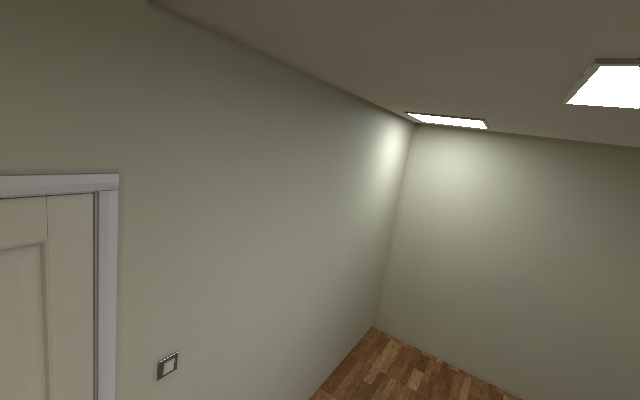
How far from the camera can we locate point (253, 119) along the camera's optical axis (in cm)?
132.7

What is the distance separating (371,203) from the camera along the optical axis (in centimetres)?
279.9

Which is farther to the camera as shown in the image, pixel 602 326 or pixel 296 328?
pixel 602 326

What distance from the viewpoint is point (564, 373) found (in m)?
2.848

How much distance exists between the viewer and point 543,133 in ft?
8.267

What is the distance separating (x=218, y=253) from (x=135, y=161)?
1.787 ft

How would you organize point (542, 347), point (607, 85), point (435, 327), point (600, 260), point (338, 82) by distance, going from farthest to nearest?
point (435, 327)
point (542, 347)
point (600, 260)
point (338, 82)
point (607, 85)

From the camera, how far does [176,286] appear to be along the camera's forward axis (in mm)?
1197

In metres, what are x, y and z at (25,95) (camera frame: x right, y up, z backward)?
(-0.687, 0.244, -0.710)

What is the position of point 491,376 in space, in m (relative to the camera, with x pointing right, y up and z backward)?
(1.796, -1.848, -3.184)

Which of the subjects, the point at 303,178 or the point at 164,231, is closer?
the point at 164,231

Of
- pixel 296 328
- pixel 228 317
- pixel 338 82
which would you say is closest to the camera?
pixel 228 317

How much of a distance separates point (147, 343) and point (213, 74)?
103.5 centimetres

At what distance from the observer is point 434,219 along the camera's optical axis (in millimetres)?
3335

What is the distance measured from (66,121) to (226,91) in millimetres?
534

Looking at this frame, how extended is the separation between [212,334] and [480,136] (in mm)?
2926

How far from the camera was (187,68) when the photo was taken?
1022mm

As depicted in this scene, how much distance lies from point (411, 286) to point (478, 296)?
69.5 centimetres

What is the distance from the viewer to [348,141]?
2.124m

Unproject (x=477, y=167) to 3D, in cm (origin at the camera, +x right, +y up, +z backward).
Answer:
(158.8, 32.8, -306.6)

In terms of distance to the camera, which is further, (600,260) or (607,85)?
(600,260)

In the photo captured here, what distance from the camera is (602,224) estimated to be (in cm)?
260.5

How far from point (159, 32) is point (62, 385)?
1.119m
